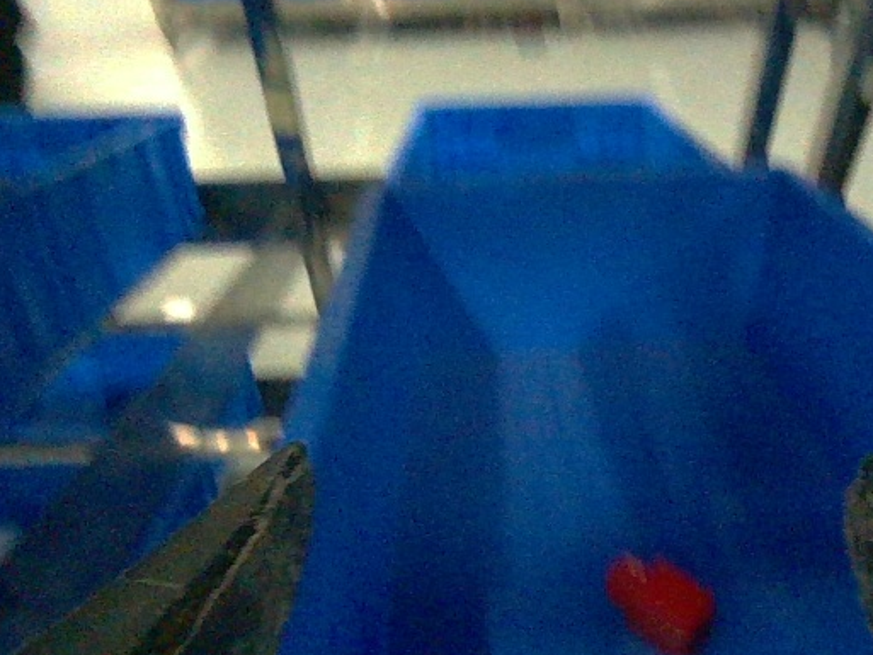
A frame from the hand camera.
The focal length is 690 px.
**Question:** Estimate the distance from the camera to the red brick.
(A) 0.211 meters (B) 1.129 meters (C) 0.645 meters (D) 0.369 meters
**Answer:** (D) 0.369 meters

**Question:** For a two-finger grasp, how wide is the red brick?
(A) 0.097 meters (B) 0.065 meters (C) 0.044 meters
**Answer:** (C) 0.044 meters

